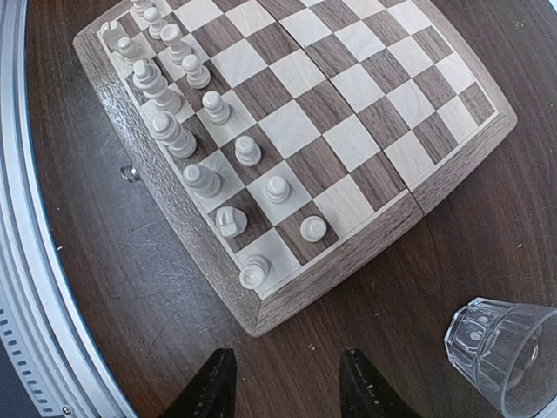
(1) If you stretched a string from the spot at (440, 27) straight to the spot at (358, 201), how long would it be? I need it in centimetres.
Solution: 17.8
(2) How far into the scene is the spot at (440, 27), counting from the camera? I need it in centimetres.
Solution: 20.0
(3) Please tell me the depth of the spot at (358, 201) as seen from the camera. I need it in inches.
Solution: 7.3
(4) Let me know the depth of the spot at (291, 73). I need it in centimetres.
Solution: 18.9
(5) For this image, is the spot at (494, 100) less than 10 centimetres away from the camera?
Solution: No.
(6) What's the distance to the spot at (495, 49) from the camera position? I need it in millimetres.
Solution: 230
